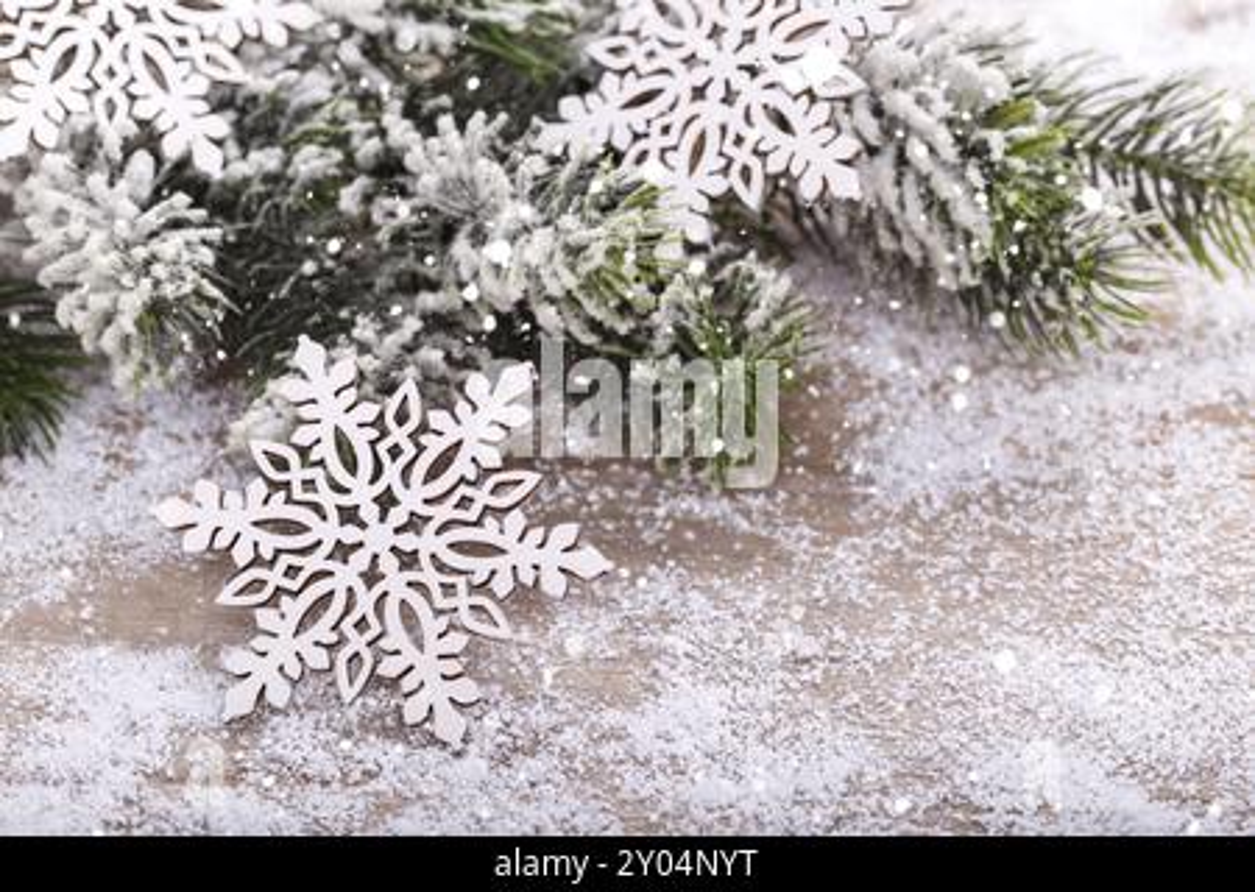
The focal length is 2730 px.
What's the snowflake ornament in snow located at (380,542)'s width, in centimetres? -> 10
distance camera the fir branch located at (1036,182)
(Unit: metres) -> 0.65
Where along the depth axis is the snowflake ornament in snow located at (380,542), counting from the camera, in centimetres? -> 65
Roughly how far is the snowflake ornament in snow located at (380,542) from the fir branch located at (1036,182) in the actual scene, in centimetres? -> 18
